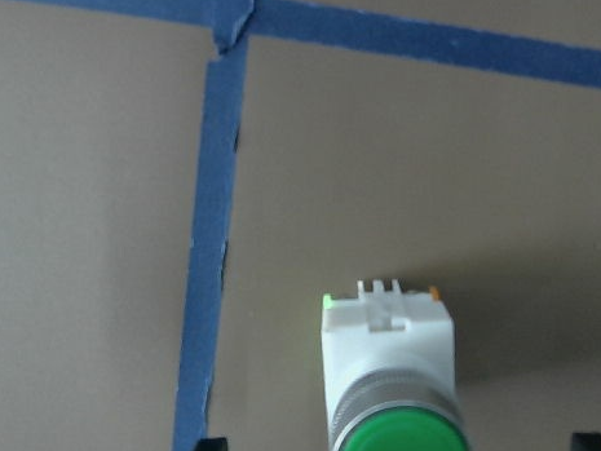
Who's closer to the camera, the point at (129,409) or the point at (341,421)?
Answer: the point at (341,421)
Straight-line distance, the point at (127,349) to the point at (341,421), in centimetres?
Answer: 8.2 centimeters
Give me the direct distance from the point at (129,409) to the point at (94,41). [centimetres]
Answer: 10.2 centimeters
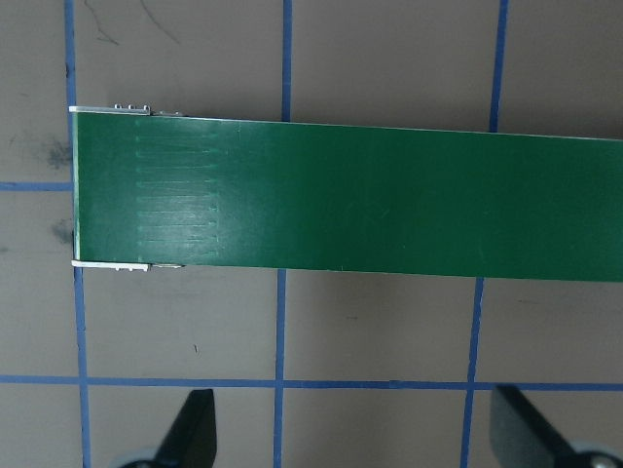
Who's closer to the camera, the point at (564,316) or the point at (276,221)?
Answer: the point at (276,221)
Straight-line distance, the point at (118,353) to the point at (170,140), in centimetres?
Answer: 27.7 centimeters
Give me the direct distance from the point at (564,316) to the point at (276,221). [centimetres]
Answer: 38.0 centimeters
